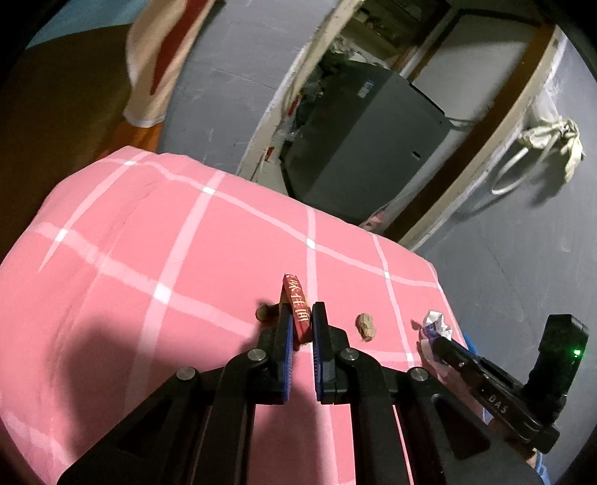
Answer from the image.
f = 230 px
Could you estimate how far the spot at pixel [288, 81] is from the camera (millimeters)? Somewhere near 402 mm.
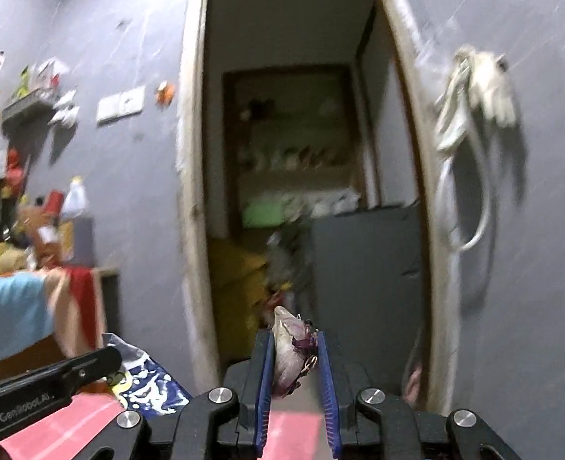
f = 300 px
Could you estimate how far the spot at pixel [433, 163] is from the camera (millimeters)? Somewhere near 793 mm.
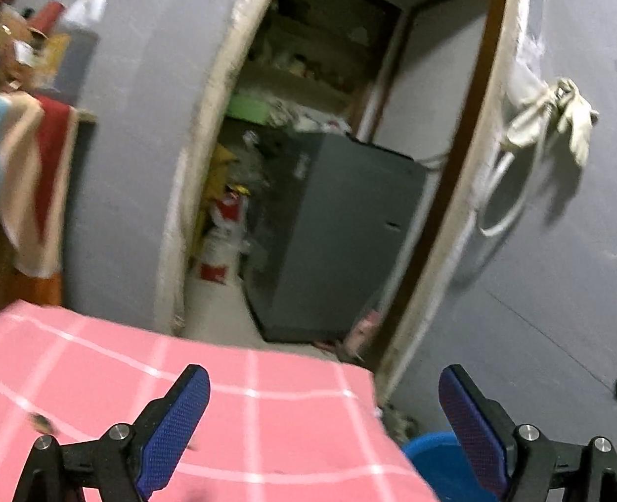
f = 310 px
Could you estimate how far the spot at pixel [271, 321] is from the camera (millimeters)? Somewhere near 1162 mm.
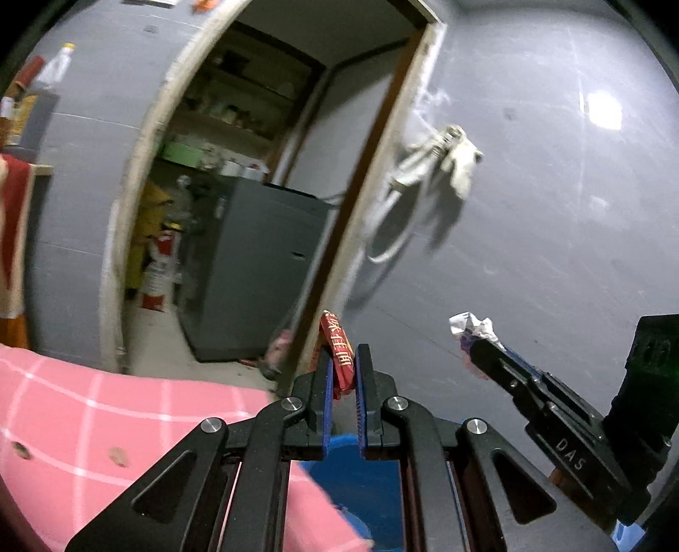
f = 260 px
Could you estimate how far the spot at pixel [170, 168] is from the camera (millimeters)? Somewhere near 1247 mm.
